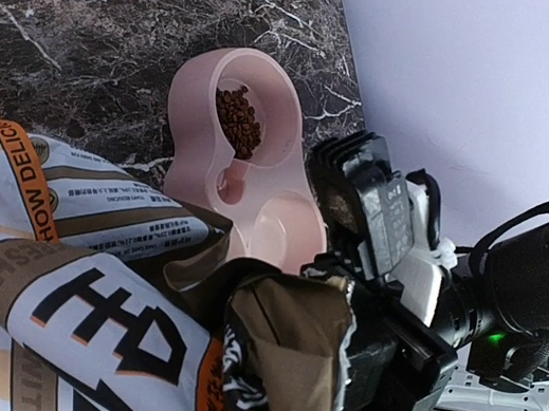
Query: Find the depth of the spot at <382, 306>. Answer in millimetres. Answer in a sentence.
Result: The estimated depth of the spot at <382, 306> from the camera is 165 mm.
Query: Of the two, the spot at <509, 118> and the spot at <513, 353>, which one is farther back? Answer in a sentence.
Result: Looking at the spot at <509, 118> and the spot at <513, 353>, the one further back is the spot at <509, 118>.
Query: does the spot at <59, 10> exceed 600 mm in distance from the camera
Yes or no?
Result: no
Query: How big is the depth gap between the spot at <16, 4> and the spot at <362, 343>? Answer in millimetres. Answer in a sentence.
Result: From the camera, the spot at <16, 4> is more distant than the spot at <362, 343> by 83 mm.
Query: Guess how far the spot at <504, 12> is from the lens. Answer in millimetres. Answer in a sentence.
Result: The depth of the spot at <504, 12> is 494 mm.
